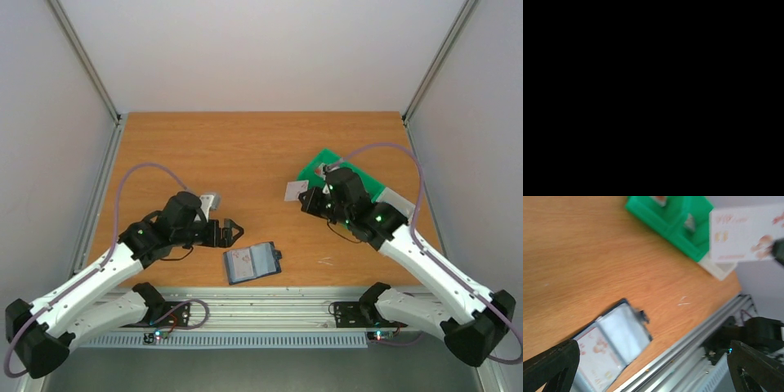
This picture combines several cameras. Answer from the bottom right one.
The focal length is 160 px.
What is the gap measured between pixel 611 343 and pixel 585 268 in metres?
0.14

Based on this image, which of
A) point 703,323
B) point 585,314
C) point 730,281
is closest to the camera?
point 585,314

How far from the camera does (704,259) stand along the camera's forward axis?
0.45 metres

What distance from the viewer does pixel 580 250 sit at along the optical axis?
0.28 metres

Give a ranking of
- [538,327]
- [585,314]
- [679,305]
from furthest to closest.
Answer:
[679,305] → [585,314] → [538,327]

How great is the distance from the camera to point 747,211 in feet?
0.52

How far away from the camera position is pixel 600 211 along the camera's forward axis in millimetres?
325

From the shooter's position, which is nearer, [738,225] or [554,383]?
[554,383]

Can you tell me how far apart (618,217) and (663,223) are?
0.338 ft

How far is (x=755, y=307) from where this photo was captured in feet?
2.28

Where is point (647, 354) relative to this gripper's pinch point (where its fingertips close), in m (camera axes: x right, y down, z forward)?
(-0.010, 0.090, 0.225)

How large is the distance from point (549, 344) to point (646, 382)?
19.7 cm

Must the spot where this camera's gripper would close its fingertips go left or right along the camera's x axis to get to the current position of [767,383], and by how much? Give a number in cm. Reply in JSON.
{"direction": "right", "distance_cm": 4.5}

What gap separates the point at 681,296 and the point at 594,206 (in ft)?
0.93

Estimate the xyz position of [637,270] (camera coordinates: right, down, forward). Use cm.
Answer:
(-3.3, -4.9, 34.9)

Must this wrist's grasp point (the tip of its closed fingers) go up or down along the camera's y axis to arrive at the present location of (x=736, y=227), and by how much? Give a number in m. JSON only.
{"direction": "up", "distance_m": 0.100}

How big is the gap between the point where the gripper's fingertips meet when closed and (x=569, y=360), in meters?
0.05

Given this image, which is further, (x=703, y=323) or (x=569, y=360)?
(x=703, y=323)

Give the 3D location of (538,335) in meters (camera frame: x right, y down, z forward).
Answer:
(-0.158, 0.060, 0.221)

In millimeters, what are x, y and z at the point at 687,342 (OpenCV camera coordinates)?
(90, 125, 400)

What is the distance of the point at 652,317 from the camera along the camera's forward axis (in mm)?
348

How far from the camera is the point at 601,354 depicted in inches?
9.93

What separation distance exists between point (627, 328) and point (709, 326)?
0.927 feet

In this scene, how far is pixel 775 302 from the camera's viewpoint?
0.64 meters

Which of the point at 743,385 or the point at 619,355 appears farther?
the point at 619,355

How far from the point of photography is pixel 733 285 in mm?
623

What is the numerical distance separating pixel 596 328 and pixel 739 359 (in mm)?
224
